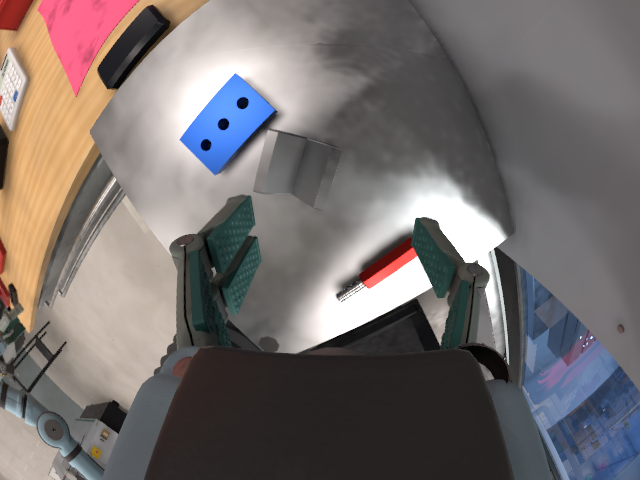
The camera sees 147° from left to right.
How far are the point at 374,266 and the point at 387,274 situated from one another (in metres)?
0.014

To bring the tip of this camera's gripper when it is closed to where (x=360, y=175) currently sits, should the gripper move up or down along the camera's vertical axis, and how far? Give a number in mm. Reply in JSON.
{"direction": "up", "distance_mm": 53}

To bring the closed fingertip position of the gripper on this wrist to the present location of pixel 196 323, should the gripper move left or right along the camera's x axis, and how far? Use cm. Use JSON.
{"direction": "left", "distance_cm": 3.9}

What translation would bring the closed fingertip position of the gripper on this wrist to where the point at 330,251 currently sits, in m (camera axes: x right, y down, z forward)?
(0.002, 0.010, 0.094)

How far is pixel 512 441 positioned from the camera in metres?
0.023

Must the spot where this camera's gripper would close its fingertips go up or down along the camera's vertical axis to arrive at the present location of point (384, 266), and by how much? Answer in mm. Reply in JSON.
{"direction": "down", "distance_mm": 23}

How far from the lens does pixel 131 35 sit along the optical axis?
0.419ft

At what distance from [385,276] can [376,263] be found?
0.047 feet

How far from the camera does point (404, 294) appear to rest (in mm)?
247

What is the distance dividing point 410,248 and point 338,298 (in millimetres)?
81

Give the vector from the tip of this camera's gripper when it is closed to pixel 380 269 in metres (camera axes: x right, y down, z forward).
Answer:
(0.046, 0.026, 0.083)

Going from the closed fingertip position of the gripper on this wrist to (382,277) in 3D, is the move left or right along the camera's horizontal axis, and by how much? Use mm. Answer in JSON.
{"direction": "right", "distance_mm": 48}

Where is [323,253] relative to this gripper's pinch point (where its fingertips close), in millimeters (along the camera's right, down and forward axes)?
(-5, 12, 95)

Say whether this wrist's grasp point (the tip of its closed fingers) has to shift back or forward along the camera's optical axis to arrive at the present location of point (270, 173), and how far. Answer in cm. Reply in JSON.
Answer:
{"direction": "forward", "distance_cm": 2.8}

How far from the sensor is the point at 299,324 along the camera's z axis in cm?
26.2

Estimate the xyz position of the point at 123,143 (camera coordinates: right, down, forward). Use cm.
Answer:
(-19.4, -9.5, 18.0)

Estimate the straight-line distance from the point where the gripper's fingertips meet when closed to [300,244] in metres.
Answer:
0.095

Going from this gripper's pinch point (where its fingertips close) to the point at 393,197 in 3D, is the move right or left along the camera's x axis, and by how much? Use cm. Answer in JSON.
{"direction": "right", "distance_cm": 5.5}

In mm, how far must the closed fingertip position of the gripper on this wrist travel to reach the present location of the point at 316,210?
83

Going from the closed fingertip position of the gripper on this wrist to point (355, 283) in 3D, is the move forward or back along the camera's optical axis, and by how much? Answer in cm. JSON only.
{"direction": "forward", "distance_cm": 9.6}
